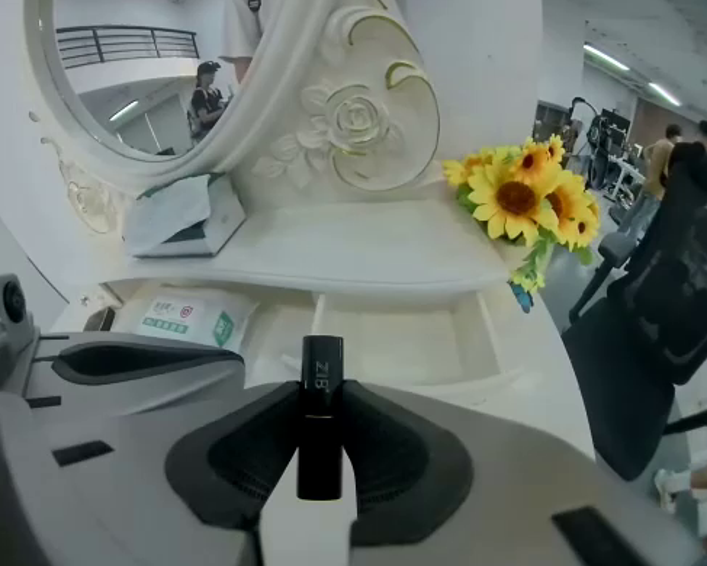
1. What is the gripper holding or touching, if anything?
A small black object with pale lettering
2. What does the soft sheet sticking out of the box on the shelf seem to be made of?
Tissue paper
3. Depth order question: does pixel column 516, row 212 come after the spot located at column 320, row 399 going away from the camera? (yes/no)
Yes
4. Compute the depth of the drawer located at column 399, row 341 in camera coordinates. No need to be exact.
22cm
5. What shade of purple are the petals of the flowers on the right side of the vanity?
The petals aren't purple; they are yellow.
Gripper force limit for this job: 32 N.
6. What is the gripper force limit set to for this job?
32 N
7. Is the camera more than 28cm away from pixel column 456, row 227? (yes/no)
No
